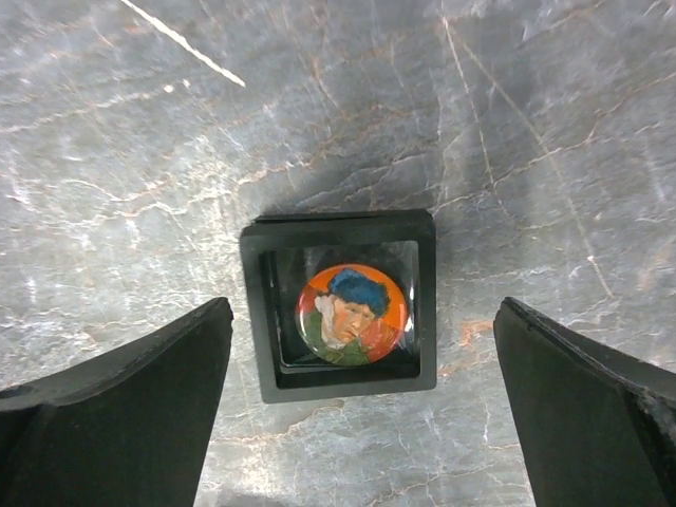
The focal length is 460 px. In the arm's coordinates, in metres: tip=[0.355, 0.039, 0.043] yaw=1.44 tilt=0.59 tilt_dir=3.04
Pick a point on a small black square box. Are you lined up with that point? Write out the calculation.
Small black square box: at (255, 317)
Where the gripper would land: (364, 279)
Gap right in the image ≈ -0.041 m
Gap up in the image ≈ -0.013 m
Image right, in the arm's axes = (cos(yaw), sin(yaw)) = (cos(1.44), sin(1.44)) = (0.130, 0.991)
Image up, in the arm's axes = (-sin(yaw), cos(yaw)) = (-0.991, 0.130)
Move = gap right × image right + gap up × image up = -0.041 × (0.130, 0.991) + (-0.013) × (-0.991, 0.130) = (0.008, -0.042) m
Target = tip + move = (0.355, 0.039) + (0.008, -0.042) = (0.363, -0.003) m
Length of the move = √(0.008² + (-0.042)²) = 0.043 m
Lined up (within 0.02 m)? 0.043 ≥ 0.02, so no
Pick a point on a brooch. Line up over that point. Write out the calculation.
Brooch: at (352, 314)
Where the gripper would land: (364, 279)
Gap right in the image ≈ -0.005 m
Gap up in the image ≈ -0.014 m
Image right, in the arm's axes = (cos(yaw), sin(yaw)) = (cos(1.44), sin(1.44)) = (0.130, 0.991)
Image up, in the arm's axes = (-sin(yaw), cos(yaw)) = (-0.991, 0.130)
Move = gap right × image right + gap up × image up = -0.005 × (0.130, 0.991) + (-0.014) × (-0.991, 0.130) = (0.013, -0.007) m
Target = tip + move = (0.355, 0.039) + (0.013, -0.007) = (0.368, 0.032) m
Length of the move = √(0.013² + (-0.007)²) = 0.015 m
Already lined up (within 0.02 m)? 0.015 < 0.02, so yes
